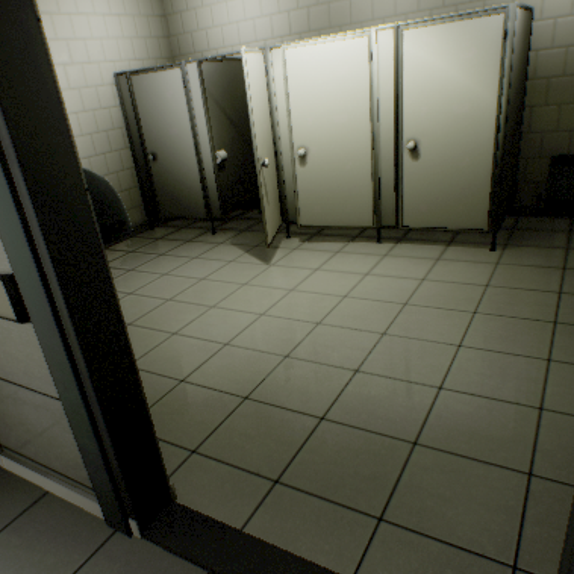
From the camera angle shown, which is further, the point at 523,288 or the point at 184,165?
the point at 184,165

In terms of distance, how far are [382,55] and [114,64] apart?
3419 mm

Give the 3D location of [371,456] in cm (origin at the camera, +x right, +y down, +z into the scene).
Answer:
(40, 82, 232)

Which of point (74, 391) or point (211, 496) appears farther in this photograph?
point (211, 496)

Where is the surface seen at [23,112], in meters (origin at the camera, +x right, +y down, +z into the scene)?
(-0.76, -0.50, 1.38)

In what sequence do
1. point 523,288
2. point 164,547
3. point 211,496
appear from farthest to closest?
1. point 523,288
2. point 211,496
3. point 164,547

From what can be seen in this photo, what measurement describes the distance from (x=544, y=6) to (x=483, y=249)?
229 cm

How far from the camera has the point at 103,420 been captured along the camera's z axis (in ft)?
5.72

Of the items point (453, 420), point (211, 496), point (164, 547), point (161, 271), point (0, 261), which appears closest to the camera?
point (0, 261)

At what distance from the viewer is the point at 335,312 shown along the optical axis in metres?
3.78

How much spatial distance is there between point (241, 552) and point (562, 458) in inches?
58.6

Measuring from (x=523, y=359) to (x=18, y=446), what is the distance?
9.31ft

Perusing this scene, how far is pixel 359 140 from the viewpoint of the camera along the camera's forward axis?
15.8 feet

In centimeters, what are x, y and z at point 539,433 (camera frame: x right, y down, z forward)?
(121, 72, 236)

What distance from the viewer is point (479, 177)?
4.45 m

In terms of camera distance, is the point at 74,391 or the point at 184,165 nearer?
the point at 74,391

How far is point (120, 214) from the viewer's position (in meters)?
1.82

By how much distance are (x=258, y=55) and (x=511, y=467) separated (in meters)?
4.11

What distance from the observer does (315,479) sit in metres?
2.21

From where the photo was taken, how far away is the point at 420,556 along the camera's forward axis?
1811mm

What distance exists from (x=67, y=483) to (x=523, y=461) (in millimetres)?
2107

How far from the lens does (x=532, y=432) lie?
2378mm

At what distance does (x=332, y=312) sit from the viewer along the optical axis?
12.4ft
